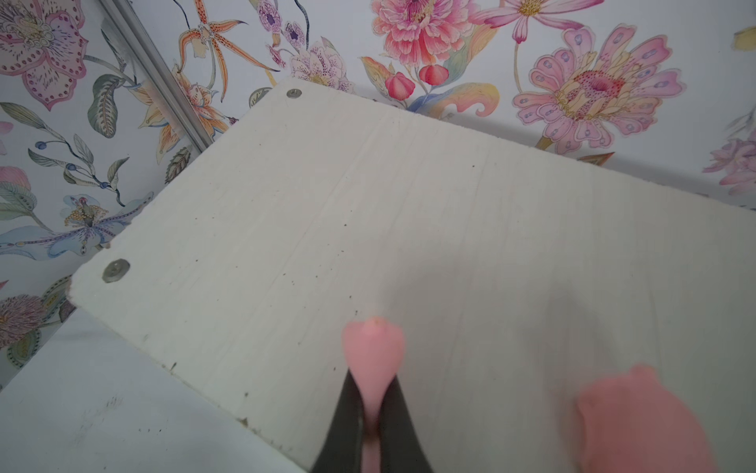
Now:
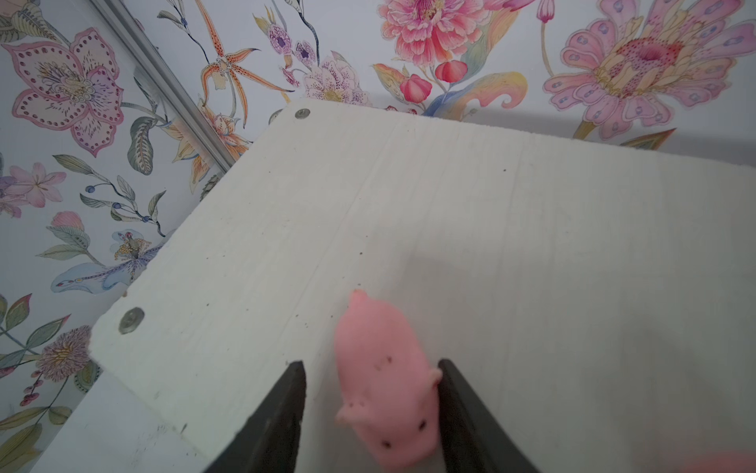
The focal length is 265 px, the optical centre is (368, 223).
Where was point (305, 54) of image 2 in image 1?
[294, 36]
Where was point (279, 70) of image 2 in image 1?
[265, 48]
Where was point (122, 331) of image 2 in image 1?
[106, 280]
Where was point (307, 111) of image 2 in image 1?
[299, 92]
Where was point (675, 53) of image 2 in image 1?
[618, 87]
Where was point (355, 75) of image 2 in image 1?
[343, 65]
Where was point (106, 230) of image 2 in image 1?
[56, 193]
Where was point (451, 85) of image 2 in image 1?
[433, 88]
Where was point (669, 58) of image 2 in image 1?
[613, 91]
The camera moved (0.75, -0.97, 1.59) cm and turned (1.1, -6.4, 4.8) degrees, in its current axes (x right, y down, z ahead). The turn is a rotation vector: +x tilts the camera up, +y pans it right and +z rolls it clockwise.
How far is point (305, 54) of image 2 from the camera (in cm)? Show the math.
In image 1: (294, 36)
Lens distortion: small, but non-square pixels can throw off triangulation
Depth by eye ≈ 38.9 cm
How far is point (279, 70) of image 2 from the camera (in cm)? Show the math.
In image 1: (265, 48)
Lens distortion: small, but non-square pixels can throw off triangulation
Depth by eye ≈ 42.7 cm
